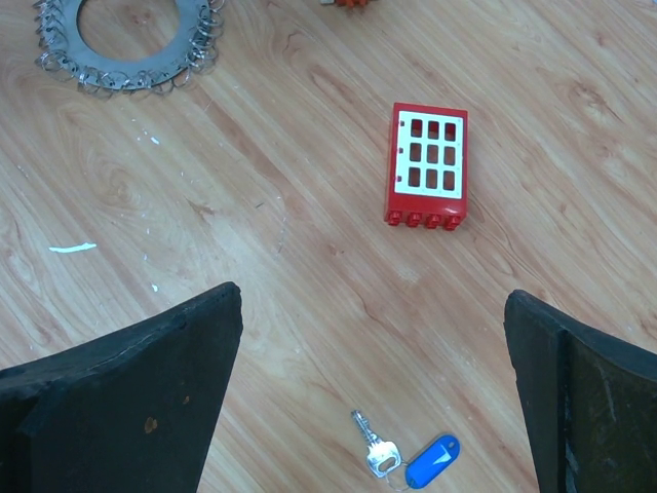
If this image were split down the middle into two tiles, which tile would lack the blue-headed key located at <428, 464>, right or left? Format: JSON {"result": "left"}
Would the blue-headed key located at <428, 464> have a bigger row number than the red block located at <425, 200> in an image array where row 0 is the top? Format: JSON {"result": "yes"}
